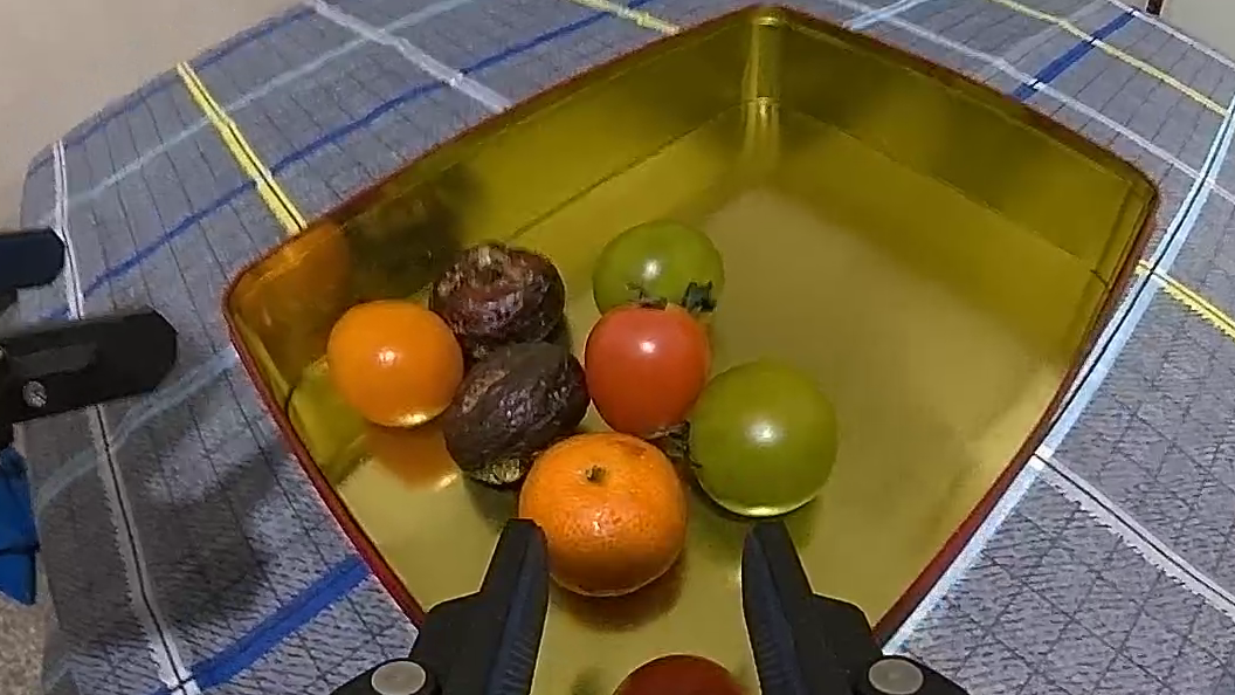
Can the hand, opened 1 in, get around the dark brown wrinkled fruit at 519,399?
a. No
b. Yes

a

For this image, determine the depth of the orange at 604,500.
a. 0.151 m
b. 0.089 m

a

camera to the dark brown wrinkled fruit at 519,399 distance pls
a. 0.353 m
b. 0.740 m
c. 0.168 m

c

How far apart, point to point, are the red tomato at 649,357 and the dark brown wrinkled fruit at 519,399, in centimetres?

3.2 cm.

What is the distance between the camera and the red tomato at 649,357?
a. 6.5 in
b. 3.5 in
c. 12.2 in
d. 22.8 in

a

